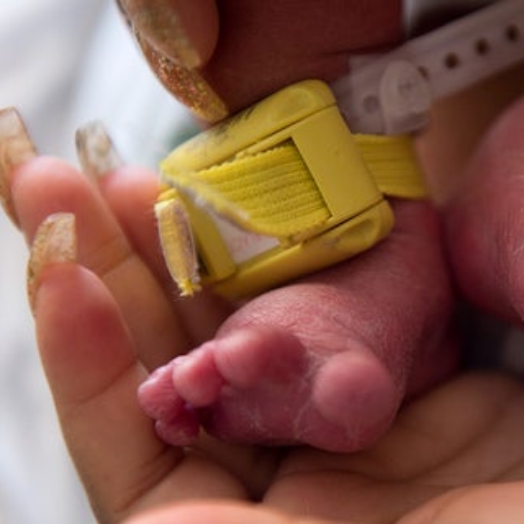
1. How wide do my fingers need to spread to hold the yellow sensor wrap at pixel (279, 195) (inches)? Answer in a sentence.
The yellow sensor wrap at pixel (279, 195) has a width of 1.2 inches.
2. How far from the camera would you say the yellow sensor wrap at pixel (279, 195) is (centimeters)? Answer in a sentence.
From where the picture was taken, the yellow sensor wrap at pixel (279, 195) is about 25.7 centimeters away.
